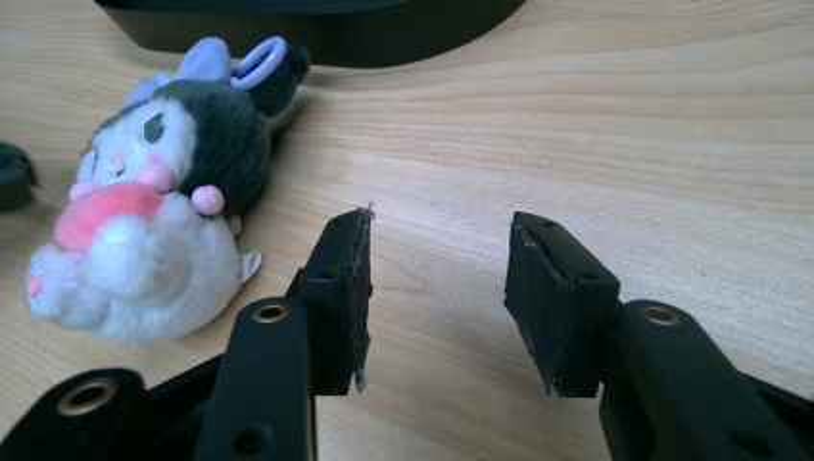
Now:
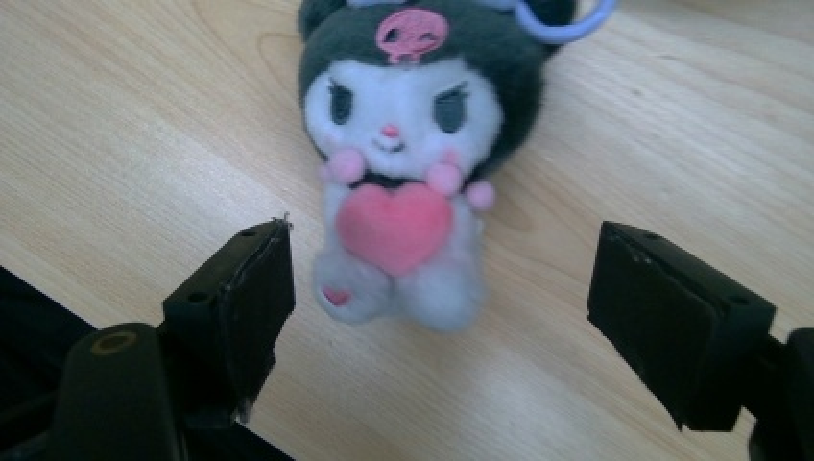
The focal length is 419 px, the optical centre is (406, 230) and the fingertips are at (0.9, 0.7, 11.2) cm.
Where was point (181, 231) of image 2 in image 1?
out of view
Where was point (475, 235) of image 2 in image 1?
[196, 228]
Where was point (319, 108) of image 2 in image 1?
[85, 170]
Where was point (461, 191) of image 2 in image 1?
[181, 190]
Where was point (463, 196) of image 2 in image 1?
[180, 195]
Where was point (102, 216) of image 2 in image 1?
out of view
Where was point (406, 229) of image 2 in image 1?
[100, 206]
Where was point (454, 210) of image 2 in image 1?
[163, 200]
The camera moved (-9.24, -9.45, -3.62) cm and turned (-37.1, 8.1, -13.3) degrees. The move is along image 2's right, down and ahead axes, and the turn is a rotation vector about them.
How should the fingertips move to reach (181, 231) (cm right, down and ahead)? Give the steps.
Same point in image 1: out of view, so can't triangulate
Depth by eye ~ 17.0 cm
Right of the camera = (x - centre x) * depth / focal length = (181 - 406) * 17.0 / 419 = -9.1 cm
Down from the camera = (y - centre y) * depth / focal length = (231 - 230) * 17.0 / 419 = 0.0 cm
From the fingertips = (right, down, depth) - fingertips = (-9.1, 0.0, 17.0) - (0.9, 0.7, 11.2) = (-10.0, -0.7, 5.8) cm
Would closing now pinch that exact spot? no
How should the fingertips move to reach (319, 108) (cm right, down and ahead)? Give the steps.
Same point in image 1: (85, 170)
Lens distortion: small
Corrected for the turn = (85, 170) rotated by (37.1, -8.1, 13.3) degrees = (-172, -417)
Parallax in y = -417 - 108 = -525 px
Pixels from centre = -417 - 230 = -647 px
Depth = (focal length * move down - pixels from centre * move ahead) / parallax = (419 * (-9.45) - (-647) * (-3.62)) / (-525) = (-3959.55 - 2342.14) / (-525) = -6301.69 / (-525) = 12.0 cm
Right of the camera = (x - centre x) * depth / focal length = (319 - 406) * 12.0 / 419 = -2.5 cm
Down from the camera = (y - centre y) * depth / focal length = (108 - 230) * 12.0 / 419 = -3.5 cm
From the fingertips = (right, down, depth) - fingertips = (-2.5, -3.5, 12.0) - (0.9, 0.7, 11.2) = (-3.4, -4.2, 0.8) cm
Would closing now pinch that exact spot? no
